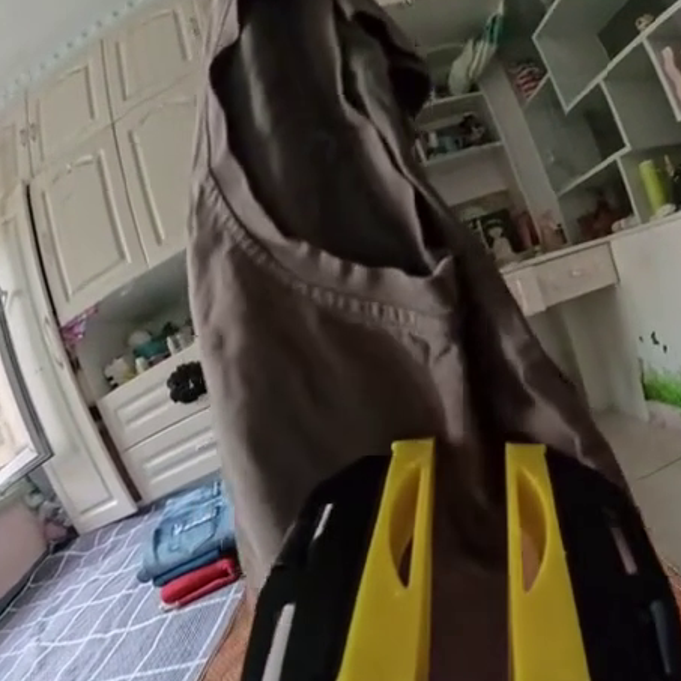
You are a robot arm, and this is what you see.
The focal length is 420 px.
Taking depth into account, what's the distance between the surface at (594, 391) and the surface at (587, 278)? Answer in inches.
50.2 in
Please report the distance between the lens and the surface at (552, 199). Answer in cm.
371.6 cm
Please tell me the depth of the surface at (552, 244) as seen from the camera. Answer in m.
3.600 m
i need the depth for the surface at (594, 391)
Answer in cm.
355.6 cm
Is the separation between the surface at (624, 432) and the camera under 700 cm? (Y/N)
Y
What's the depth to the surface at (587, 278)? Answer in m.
2.962 m
